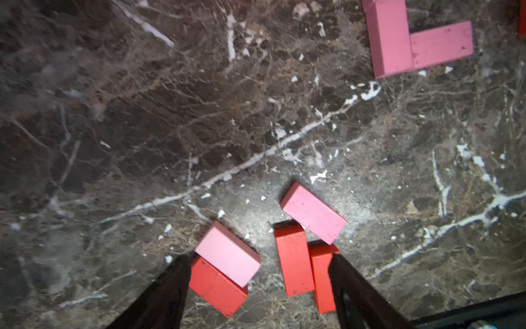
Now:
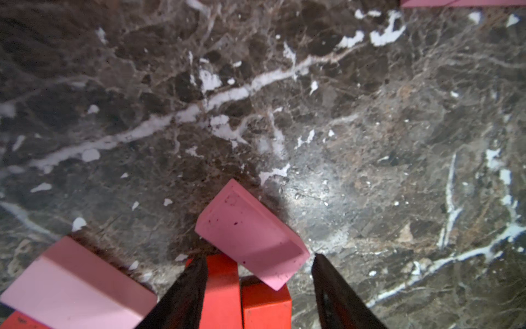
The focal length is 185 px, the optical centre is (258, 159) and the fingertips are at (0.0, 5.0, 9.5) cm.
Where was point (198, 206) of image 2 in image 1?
[278, 199]
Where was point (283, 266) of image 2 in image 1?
[332, 229]
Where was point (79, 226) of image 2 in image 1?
[221, 215]
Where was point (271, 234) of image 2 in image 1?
[323, 210]
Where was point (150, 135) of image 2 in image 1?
[254, 163]
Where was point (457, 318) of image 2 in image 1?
[475, 275]
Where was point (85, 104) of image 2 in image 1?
[225, 153]
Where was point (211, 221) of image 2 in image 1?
[290, 203]
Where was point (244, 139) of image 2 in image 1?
[300, 159]
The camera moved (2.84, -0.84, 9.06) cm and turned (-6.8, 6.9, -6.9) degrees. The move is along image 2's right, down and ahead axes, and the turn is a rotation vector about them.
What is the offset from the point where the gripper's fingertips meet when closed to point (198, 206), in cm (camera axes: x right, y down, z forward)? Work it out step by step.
In image 1: (278, 199)
Lens distortion: small
Corrected for the turn = (278, 199) rotated by (6.8, -6.9, 6.9) degrees = (252, 177)
Parallax in x = 252 - 198 = 54 px
Pixels from centre = 252 - 258 = -6 px
Depth = (focal length * move right - pixels from centre * move ahead) / parallax = (185 * 2.84 - (-6) * 9.06) / 54 = (525.4 - (-54.36)) / 54 = 579.76 / 54 = 10.7 cm
Right of the camera = (x - centre x) * depth / focal length = (198 - 258) * 10.7 / 185 = -3.5 cm
Down from the camera = (y - centre y) * depth / focal length = (206 - 159) * 10.7 / 185 = 2.7 cm
From the fingertips = (right, down, depth) - fingertips = (-3.5, 2.7, 10.7) - (0.0, 5.0, 9.5) = (-3.5, -2.3, 1.2) cm
If I closed now, would that point be between the fingertips? no
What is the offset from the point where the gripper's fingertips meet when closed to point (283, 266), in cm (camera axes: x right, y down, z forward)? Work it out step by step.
In image 1: (332, 229)
Lens distortion: small
Corrected for the turn = (332, 229) rotated by (6.8, -6.9, 6.9) degrees = (298, 209)
Parallax in y = 209 - 266 = -57 px
Pixels from centre = 209 - 159 = 50 px
Depth = (focal length * move down - pixels from centre * move ahead) / parallax = (185 * (-0.84) - 50 * 9.06) / (-57) = (-155.4 - 453) / (-57) = -608.4 / (-57) = 10.7 cm
Right of the camera ~ 1.5 cm
Down from the camera ~ 5.8 cm
From the fingertips = (right, down, depth) - fingertips = (1.5, 5.8, 10.7) - (0.0, 5.0, 9.5) = (1.5, 0.8, 1.2) cm
If I closed now, would that point be between the fingertips? maybe
